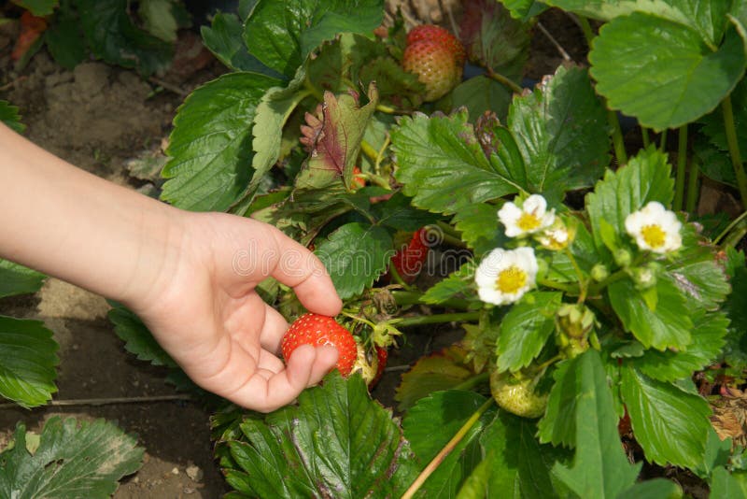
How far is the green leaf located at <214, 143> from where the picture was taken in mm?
The photo places the green leaf located at <214, 143> at a depth of 489 mm.

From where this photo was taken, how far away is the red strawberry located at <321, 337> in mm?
Seen from the camera, the red strawberry located at <321, 337> lies at a depth of 441 mm.

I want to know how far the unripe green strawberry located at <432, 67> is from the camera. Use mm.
The unripe green strawberry located at <432, 67> has a depth from the camera of 506 mm.

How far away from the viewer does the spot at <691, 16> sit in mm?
Relative to the camera, the spot at <691, 16> sits at a depth of 403 mm.

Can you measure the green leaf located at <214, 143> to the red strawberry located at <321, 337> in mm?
The segment joining the green leaf located at <214, 143> and the red strawberry located at <321, 337> has a length of 102 mm.

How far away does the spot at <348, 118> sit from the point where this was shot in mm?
The distance from the camera to the spot at <348, 118> comes out to 448 mm.

